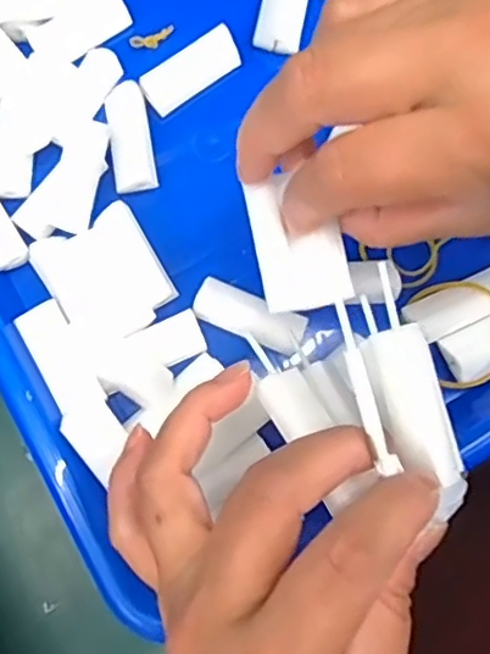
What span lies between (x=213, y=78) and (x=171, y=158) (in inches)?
1.63

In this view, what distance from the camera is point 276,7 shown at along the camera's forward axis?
309 mm

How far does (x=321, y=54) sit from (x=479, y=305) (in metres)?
0.146

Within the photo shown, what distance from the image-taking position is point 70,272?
279 mm

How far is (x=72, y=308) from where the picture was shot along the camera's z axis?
27.8 cm

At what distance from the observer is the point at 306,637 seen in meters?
0.173

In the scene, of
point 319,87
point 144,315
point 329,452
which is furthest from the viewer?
point 144,315

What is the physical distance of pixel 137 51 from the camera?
11.88 inches

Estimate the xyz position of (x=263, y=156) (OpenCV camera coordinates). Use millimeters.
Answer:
(5, -49, 192)

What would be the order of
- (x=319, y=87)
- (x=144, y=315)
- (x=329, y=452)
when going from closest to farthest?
(x=319, y=87) → (x=329, y=452) → (x=144, y=315)

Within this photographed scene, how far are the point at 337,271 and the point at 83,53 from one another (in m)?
0.168

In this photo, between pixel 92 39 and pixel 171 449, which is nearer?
pixel 171 449

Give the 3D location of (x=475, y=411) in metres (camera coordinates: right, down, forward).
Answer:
(0.094, 0.033, 0.293)

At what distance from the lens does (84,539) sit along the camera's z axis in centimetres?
25.2

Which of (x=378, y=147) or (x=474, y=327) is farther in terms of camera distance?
(x=474, y=327)

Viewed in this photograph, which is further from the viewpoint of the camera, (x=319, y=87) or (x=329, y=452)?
(x=329, y=452)

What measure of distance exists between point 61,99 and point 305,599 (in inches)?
8.88

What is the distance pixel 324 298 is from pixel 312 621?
89 millimetres

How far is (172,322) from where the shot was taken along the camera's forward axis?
0.929 feet

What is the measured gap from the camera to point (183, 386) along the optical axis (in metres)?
0.274

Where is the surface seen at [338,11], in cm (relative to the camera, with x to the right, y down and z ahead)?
(2.6, -8.8, 18.5)

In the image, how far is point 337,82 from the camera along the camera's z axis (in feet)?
0.542
